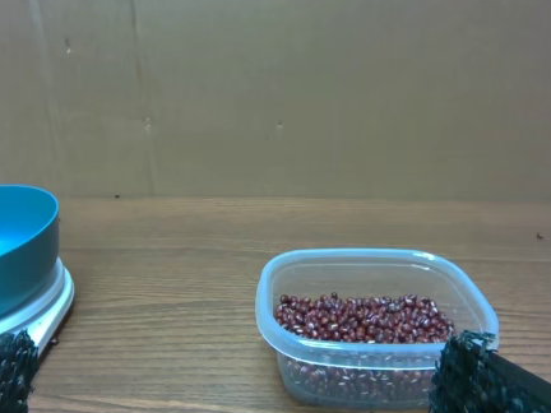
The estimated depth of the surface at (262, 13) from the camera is 52.3 centimetres.
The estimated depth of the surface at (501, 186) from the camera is 62.9 centimetres.
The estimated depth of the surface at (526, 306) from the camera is 41.0 centimetres.
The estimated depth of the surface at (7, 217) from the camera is 39.7 centimetres.
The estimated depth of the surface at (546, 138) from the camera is 59.6 centimetres.
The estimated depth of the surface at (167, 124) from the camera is 58.7 centimetres.
